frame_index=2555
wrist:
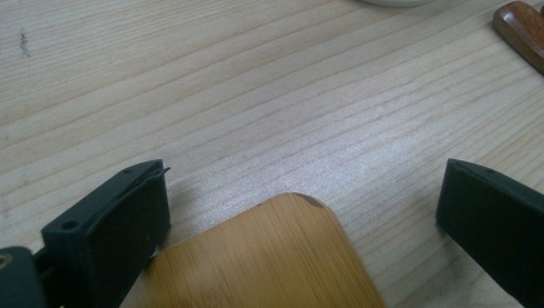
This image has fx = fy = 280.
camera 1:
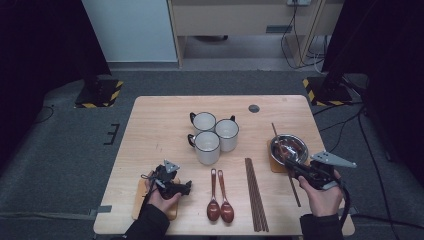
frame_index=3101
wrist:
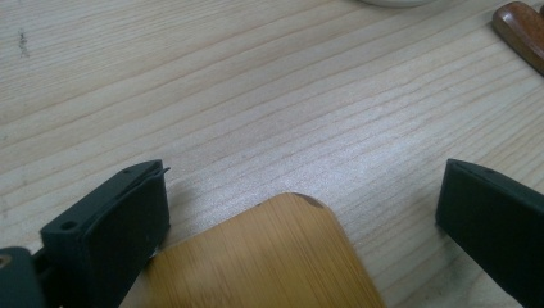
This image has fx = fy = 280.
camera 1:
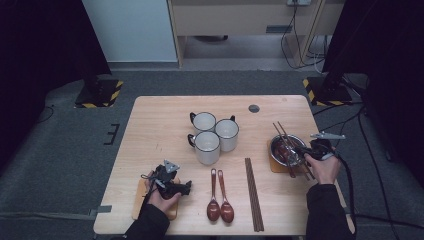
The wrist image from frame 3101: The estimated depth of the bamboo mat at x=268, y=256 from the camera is 8.3 cm.
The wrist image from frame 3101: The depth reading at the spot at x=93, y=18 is 13.3 cm.
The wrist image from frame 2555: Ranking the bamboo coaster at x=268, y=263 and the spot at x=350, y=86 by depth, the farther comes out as the spot at x=350, y=86.
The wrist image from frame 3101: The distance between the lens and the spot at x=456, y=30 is 12.9 cm.
